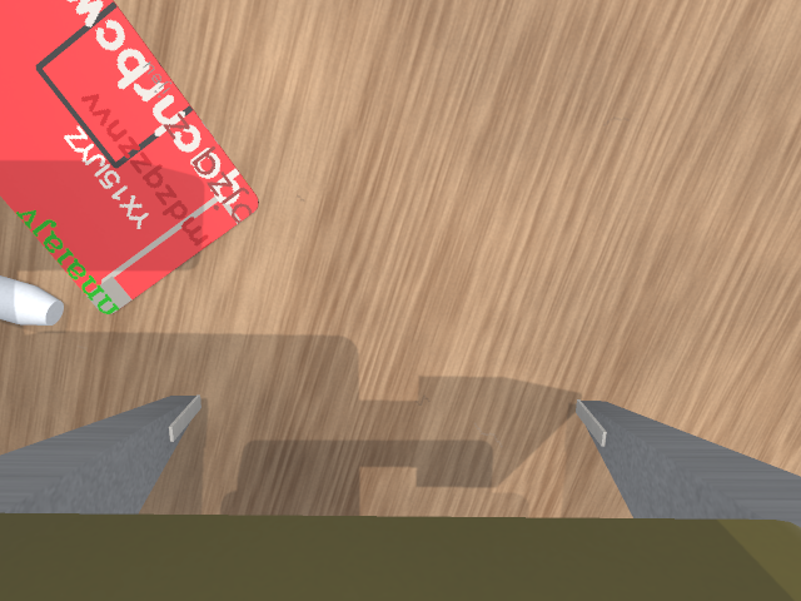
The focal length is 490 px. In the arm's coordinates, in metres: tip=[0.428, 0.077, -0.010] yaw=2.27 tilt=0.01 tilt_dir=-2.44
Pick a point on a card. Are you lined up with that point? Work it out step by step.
Card: pixel (107, 150)
Where the gripper would land: (390, 394)
Error right in the image ≈ -0.072 m
Error up in the image ≈ 0.066 m
Image right, in the arm's axes = (cos(yaw), sin(yaw)) = (cos(2.27), sin(2.27)) = (-0.644, 0.765)
Image up, in the arm's axes = (-sin(yaw), cos(yaw)) = (-0.765, -0.644)
Move = error right × image right + error up × image up = -0.072 × (-0.644, 0.765) + 0.066 × (-0.765, -0.644) = (-0.004, -0.098) m
Target = tip + move = (0.428, 0.077) + (-0.004, -0.098) = (0.424, -0.021) m
Distance to move = √((-0.004)² + (-0.098)²) = 0.098 m
Lined up (within 0.02 m)? 0.098 ≥ 0.02, so no
